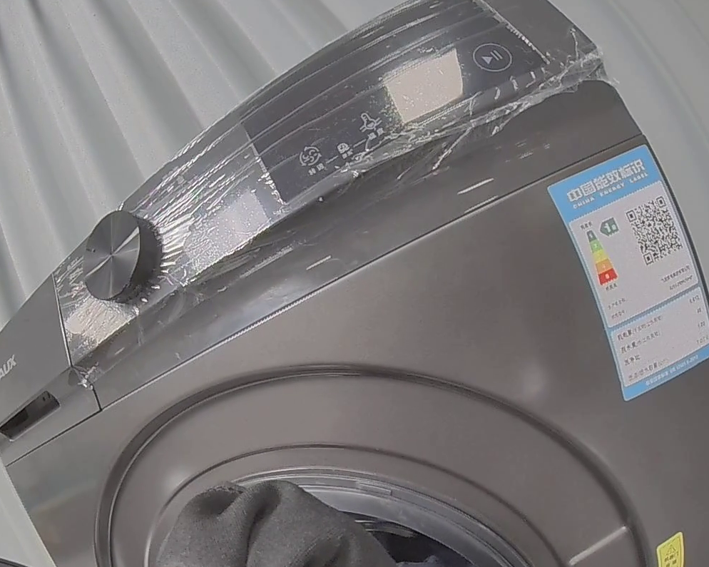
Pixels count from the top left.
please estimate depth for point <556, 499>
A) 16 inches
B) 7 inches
B) 7 inches
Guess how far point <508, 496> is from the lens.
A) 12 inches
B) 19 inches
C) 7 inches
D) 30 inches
C) 7 inches
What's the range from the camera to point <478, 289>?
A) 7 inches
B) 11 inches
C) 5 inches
A) 7 inches
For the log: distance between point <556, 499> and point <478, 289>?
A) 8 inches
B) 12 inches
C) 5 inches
C) 5 inches
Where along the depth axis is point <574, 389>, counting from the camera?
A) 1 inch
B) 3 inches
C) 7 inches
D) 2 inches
C) 7 inches
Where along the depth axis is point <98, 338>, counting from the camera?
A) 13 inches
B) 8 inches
B) 8 inches
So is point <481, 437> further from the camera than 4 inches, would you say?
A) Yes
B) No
A) Yes
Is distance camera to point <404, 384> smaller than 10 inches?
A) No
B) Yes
B) Yes
